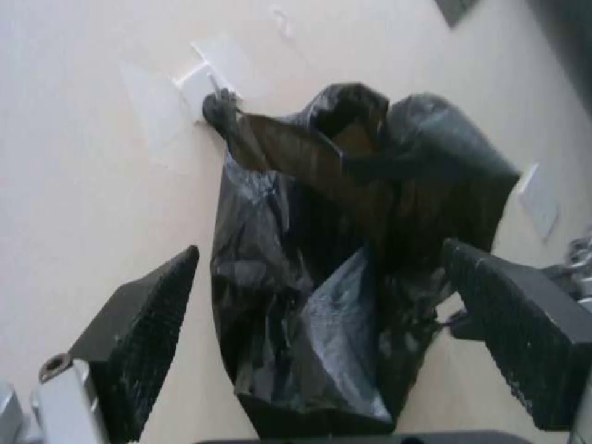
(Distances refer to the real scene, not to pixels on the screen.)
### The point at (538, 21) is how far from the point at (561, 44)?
0.067 m

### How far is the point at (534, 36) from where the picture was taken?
0.546 m

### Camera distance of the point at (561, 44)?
0.546 m

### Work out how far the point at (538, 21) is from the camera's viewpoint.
0.526 m

